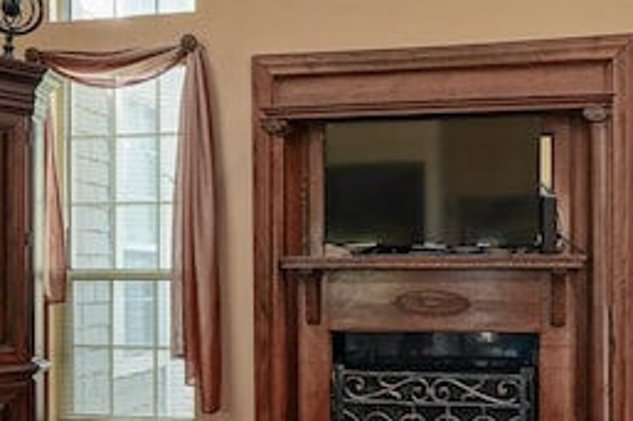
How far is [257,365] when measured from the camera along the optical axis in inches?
132

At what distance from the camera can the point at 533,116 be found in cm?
307

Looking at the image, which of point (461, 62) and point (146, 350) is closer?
point (461, 62)

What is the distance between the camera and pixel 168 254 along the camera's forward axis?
12.5ft

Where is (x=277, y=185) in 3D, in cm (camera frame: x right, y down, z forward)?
(-16, -10, 340)

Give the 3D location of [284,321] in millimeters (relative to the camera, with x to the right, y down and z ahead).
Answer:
(-134, 531, 3360)

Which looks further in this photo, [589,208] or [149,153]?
[149,153]

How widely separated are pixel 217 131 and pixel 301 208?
601 mm

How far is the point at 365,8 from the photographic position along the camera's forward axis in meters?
3.51

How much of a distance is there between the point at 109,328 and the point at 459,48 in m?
2.30

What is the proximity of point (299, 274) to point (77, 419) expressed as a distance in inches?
60.2

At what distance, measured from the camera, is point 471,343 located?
122 inches

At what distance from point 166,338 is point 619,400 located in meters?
2.28

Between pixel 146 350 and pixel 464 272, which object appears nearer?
pixel 464 272

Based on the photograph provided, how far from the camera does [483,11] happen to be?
3335 mm

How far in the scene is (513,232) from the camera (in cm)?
301

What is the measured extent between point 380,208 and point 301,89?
27.7 inches

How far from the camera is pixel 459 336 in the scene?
3114 mm

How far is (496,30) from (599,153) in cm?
77

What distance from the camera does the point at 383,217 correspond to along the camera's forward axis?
10.6 ft

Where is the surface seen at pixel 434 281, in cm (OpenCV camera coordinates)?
(54, 32, 310)
